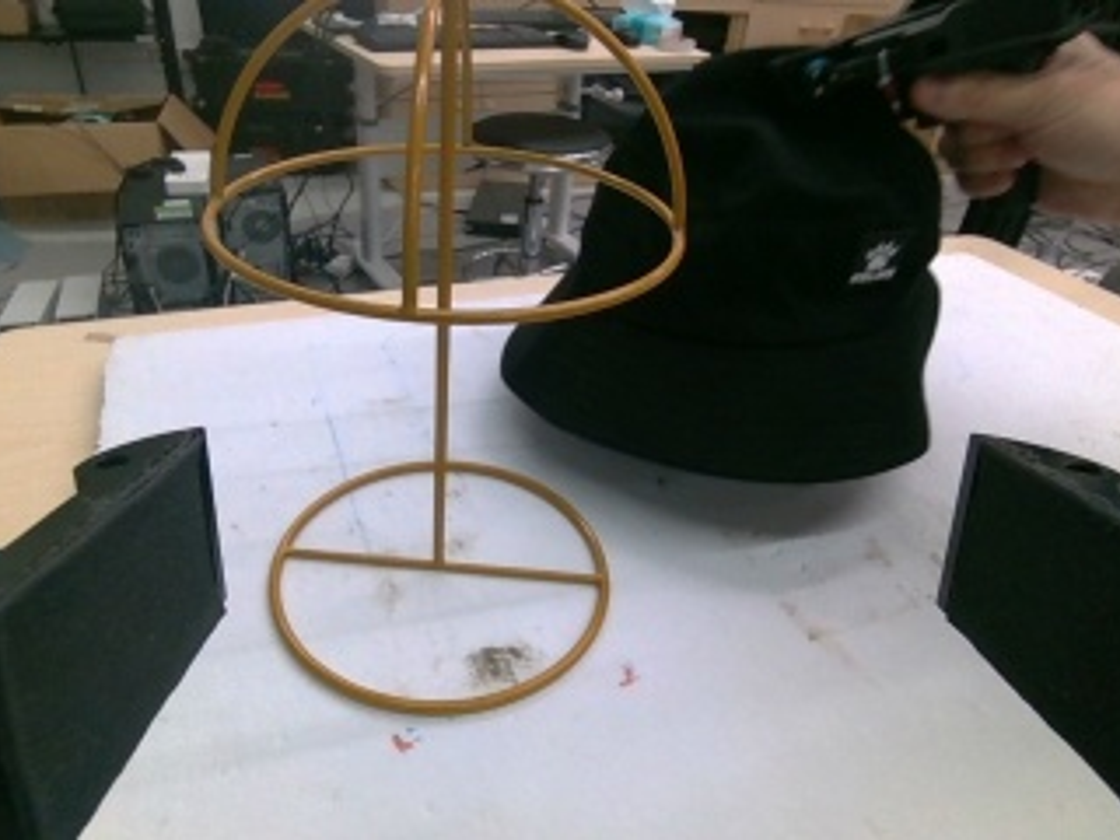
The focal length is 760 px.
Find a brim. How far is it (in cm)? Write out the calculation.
Position in the image: (799, 414)
Edge pixels: (542, 417), (921, 372)
Apparent span = √((921 - 542)² + (417 - 372)²) = 382 px
True span ≈ 19.9 cm
Depth = focal length · true span / apparent span = 760 · 19.9 / 382 = 39.6 cm
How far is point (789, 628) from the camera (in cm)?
34.9
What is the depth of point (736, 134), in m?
0.37
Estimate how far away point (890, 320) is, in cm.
38.7
